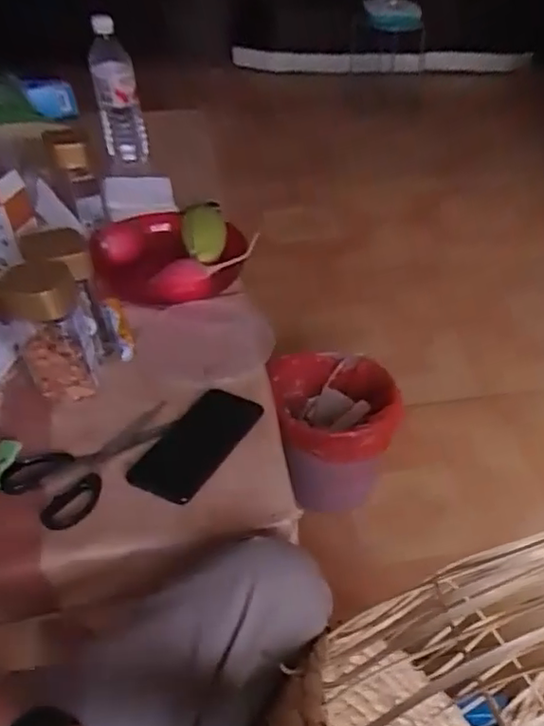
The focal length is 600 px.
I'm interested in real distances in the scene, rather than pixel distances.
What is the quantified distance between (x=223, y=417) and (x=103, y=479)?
0.146 m

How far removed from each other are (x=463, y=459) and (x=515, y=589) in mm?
573

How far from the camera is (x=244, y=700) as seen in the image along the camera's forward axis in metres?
0.432

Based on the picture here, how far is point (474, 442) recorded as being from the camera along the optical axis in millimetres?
1223

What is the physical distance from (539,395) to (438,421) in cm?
23.6

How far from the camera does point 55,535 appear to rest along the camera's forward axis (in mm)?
585

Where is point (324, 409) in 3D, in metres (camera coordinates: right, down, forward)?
(0.102, 0.093, 1.143)

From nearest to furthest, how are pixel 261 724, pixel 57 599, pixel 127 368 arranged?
pixel 261 724, pixel 57 599, pixel 127 368

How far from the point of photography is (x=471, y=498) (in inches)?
44.42

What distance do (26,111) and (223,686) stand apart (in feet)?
3.895

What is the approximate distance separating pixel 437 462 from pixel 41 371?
0.807m

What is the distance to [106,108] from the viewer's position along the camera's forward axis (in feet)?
3.983

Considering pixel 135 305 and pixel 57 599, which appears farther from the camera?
pixel 135 305

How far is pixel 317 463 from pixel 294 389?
0.146 metres

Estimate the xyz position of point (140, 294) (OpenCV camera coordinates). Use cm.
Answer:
(-17.7, -8.6, 89.7)

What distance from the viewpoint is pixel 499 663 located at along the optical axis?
0.676m

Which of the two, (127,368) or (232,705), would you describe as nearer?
(232,705)

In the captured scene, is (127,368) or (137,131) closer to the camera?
(127,368)

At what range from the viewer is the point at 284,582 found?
48.6 centimetres

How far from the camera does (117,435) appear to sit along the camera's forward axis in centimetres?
69.0

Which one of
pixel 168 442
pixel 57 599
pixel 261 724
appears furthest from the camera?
pixel 168 442

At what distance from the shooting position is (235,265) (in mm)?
899

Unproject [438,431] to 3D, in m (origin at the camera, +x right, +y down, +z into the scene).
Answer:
(0.363, 0.151, 1.270)
